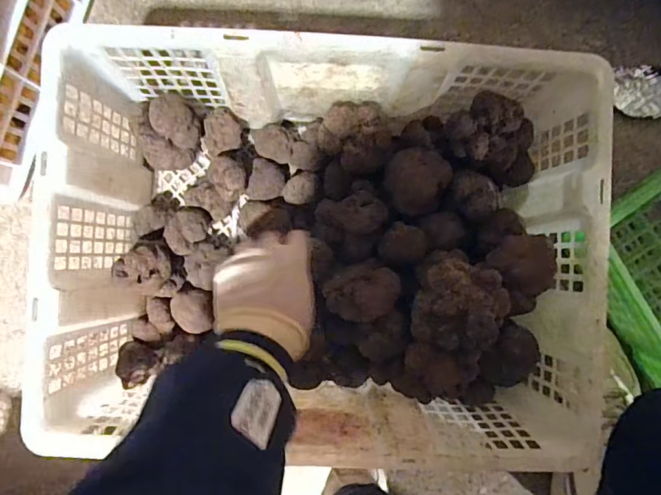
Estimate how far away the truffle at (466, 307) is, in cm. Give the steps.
Edges: (411, 304), (510, 303)
True span ≈ 9.4 cm
Span in pixels = √((510 − 411)² + (304 − 303)²) = 99 px
Focal length ≈ 480 px
Distance from the camera = focal length × true span / span in pixels = 480 × 9.4 / 99 = 45.6 cm
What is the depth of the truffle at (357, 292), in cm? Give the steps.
Edges: (322, 292), (400, 292)
True span ≈ 8.0 cm
Span in pixels = 400 − 322 = 78 px
Distance from the camera = focal length × true span / span in pixels = 480 × 8.0 / 78 = 49.2 cm
